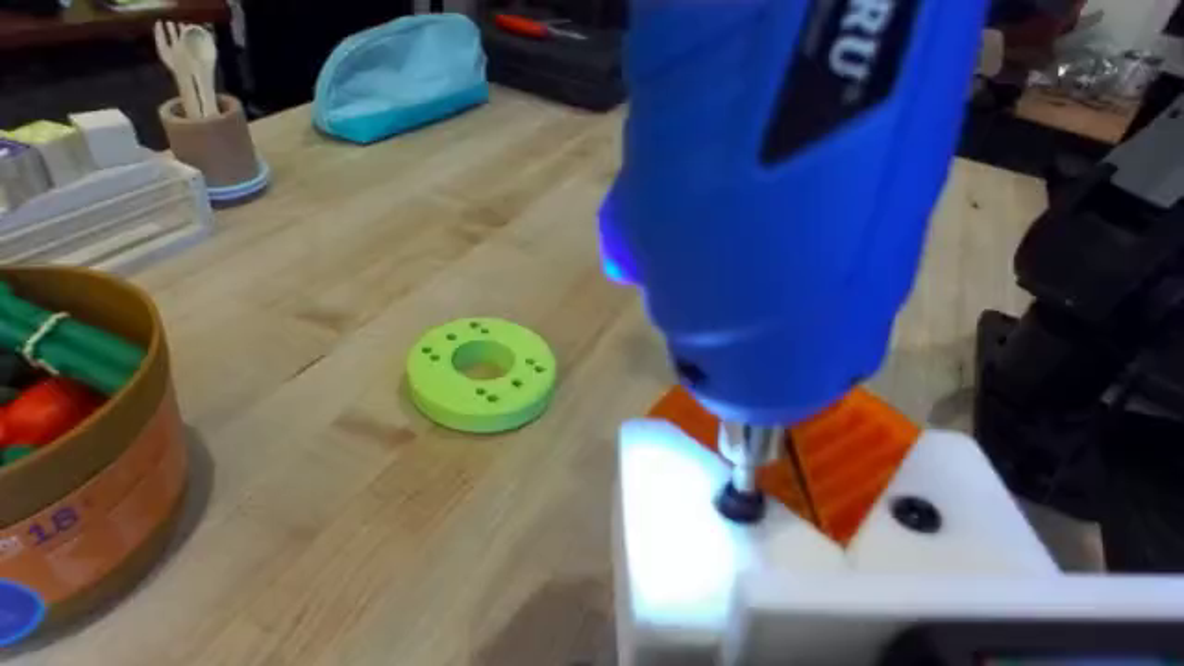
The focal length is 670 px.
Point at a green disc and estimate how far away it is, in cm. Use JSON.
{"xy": [478, 359], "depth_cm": 41.9}
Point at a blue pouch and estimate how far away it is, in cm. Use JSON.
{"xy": [400, 80], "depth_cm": 68.7}
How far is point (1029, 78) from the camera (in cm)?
147.6
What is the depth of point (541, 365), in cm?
40.4
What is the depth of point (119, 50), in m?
2.29
